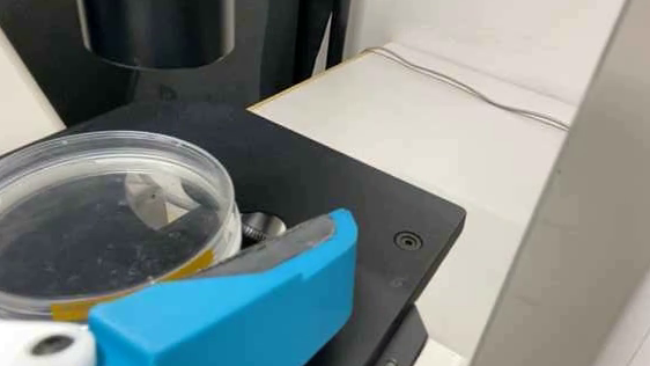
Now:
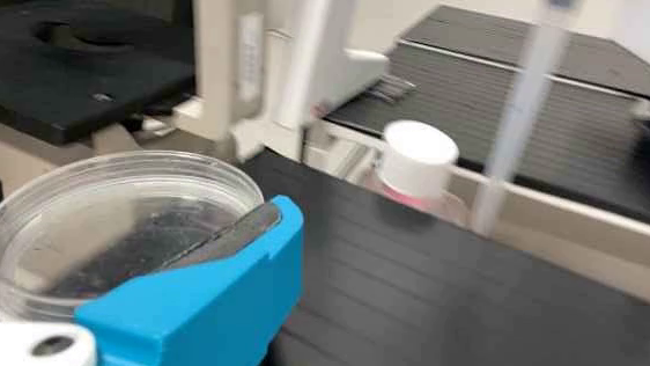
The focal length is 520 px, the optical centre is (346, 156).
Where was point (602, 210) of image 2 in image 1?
out of view
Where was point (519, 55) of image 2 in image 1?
out of view
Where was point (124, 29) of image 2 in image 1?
[271, 173]
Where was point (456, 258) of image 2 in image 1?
out of view
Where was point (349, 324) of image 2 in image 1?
out of view
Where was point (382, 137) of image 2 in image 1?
out of view
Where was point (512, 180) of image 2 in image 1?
out of view
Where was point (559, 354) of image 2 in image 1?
out of view
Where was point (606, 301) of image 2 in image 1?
out of view
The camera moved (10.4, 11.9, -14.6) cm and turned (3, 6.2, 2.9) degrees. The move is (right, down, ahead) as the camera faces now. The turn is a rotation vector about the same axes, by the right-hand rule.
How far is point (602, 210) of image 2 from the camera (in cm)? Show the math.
Same point in image 1: out of view, so can't triangulate
Depth by eye: about 31.8 cm
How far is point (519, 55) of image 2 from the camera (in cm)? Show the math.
Same point in image 1: out of view, so can't triangulate
Depth by eye: about 59.5 cm
